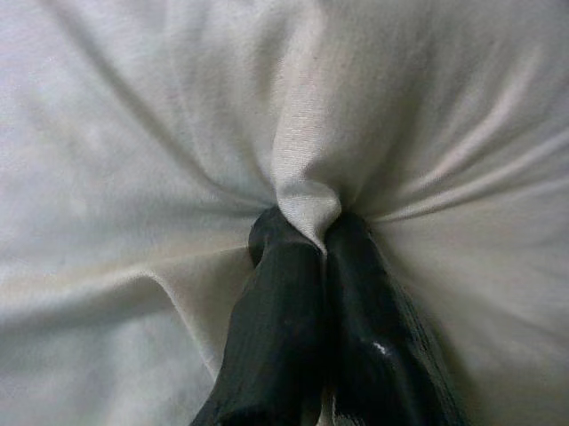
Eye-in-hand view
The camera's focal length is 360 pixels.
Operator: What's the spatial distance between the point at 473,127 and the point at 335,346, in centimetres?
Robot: approximately 6.3 centimetres
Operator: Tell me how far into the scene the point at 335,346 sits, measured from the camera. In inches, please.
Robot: approximately 2.4 inches
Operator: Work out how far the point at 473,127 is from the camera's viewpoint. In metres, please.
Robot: approximately 0.088 metres
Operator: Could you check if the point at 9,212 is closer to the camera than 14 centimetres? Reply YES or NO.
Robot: YES
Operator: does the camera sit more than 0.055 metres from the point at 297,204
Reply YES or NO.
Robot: YES
